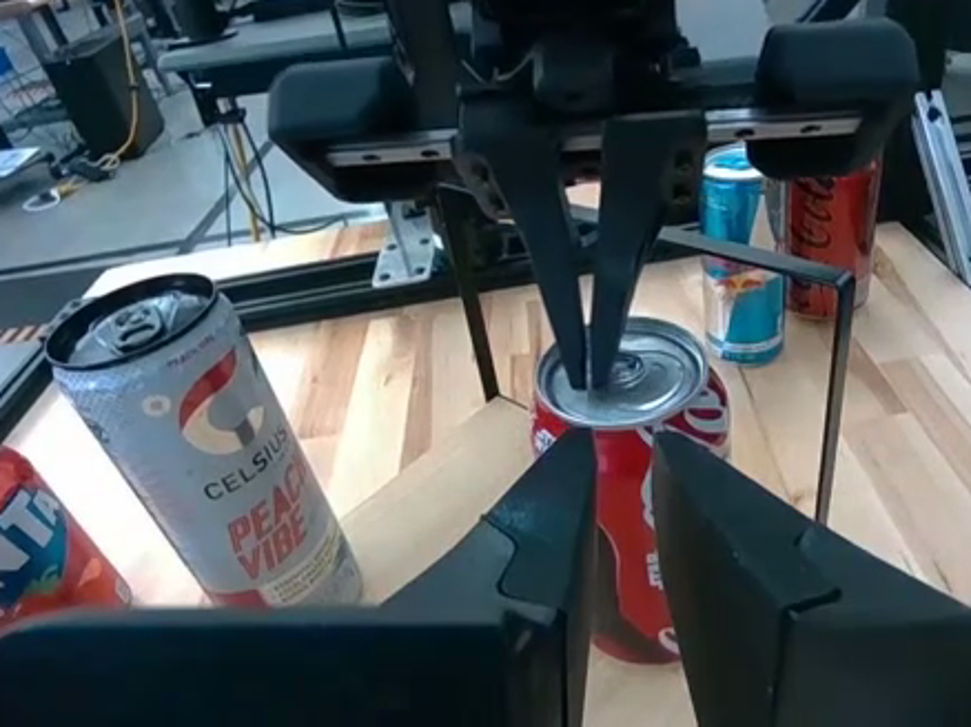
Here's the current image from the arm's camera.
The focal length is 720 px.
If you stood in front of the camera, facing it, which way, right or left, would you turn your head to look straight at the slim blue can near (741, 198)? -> Left.
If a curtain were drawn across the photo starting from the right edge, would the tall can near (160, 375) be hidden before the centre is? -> No.
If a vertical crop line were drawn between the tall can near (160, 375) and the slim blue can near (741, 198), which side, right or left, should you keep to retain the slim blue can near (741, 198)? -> Right.
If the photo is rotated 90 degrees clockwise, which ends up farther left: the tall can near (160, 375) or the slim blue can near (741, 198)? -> The tall can.
